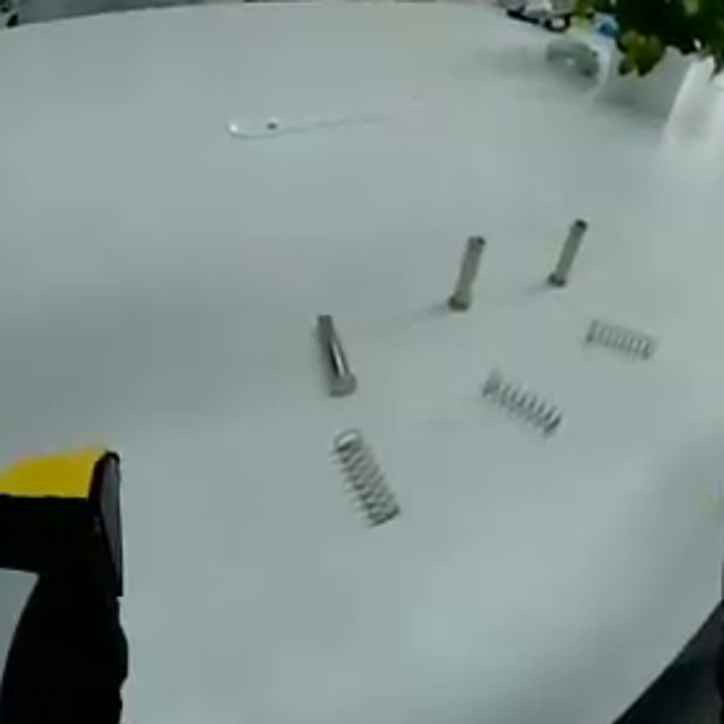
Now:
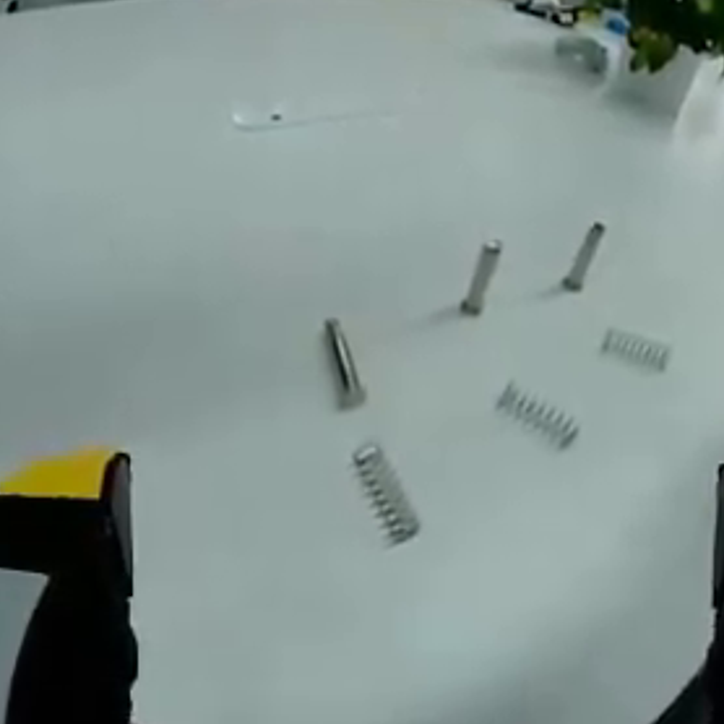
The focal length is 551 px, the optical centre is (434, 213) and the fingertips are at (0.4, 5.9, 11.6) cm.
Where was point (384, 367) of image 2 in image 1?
[373, 359]
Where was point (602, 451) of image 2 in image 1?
[588, 440]
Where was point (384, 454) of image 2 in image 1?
[364, 440]
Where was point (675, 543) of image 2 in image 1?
[668, 537]
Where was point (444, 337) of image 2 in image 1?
[432, 332]
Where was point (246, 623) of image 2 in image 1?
[234, 606]
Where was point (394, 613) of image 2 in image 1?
[381, 606]
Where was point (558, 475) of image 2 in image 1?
[543, 463]
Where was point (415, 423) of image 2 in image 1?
[402, 412]
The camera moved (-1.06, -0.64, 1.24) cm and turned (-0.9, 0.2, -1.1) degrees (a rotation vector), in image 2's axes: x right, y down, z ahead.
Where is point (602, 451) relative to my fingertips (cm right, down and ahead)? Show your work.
Match in image 1: (588, 440)
Lens distortion: too large to triangulate
Depth by eye ≈ 29.8 cm
Right of the camera ≈ 10.1 cm
Down from the camera ≈ 14.3 cm
Offset = (right, down, depth) − fingertips = (10.1, 14.3, 29.8) − (0.4, 5.9, 11.6) = (9.7, 8.4, 18.2) cm
Between the fingers? no
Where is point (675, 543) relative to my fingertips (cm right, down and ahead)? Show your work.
Match in image 1: (668, 537)
Lens distortion: too large to triangulate
Depth by eye ≈ 24.7 cm
Right of the camera ≈ 13.6 cm
Down from the camera ≈ 18.5 cm
Offset = (right, down, depth) − fingertips = (13.6, 18.5, 24.7) − (0.4, 5.9, 11.6) = (13.2, 12.6, 13.1) cm
Between the fingers? no
